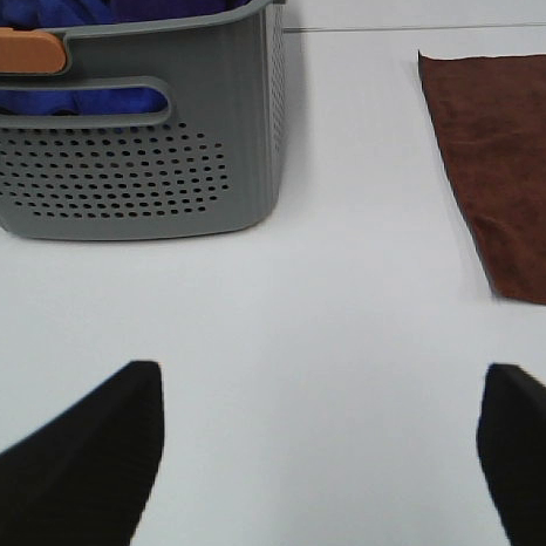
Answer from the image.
| lateral and vertical fingertip move to the blue cloth at (82, 104) | Left: 15.8 centimeters, up: 2.6 centimeters |
| lateral gap from the jaws to the basket at (128, 172) | Left: 13.4 centimeters |
| the blue cloth at (82, 104) along-axis offset from the jaw tips | 30.1 centimeters |
